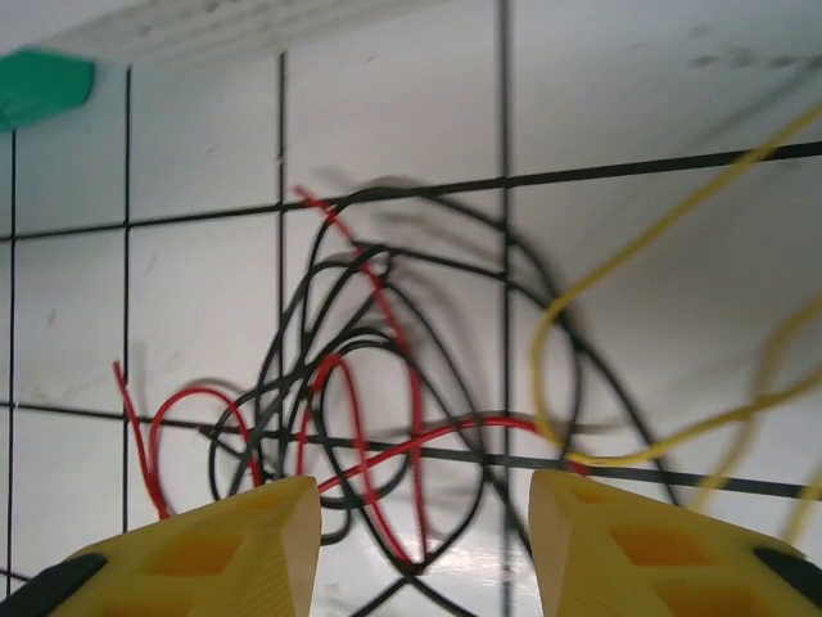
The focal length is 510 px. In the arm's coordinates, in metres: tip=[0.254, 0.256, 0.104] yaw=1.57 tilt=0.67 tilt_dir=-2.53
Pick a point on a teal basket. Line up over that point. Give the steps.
Teal basket: pixel (44, 84)
Where the gripper would land: (529, 427)
Offset right in the image ≈ -0.226 m
Offset up in the image ≈ 0.163 m
Image right, in the arm's axes = (cos(yaw), sin(yaw)) = (cos(1.57), sin(1.57)) = (0.001, 1.000)
Image up, in the arm's axes = (-sin(yaw), cos(yaw)) = (-1.000, 0.001)
Move = offset right × image right + offset up × image up = -0.226 × (0.001, 1.000) + 0.163 × (-1.000, 0.001) = (-0.163, -0.226) m
Target = tip + move = (0.254, 0.256) + (-0.163, -0.226) = (0.091, 0.030) m
Length of the move = √((-0.163)² + (-0.226)²) = 0.279 m
Lined up before moving (within 0.02 m)? 0.279 ≥ 0.02, so no
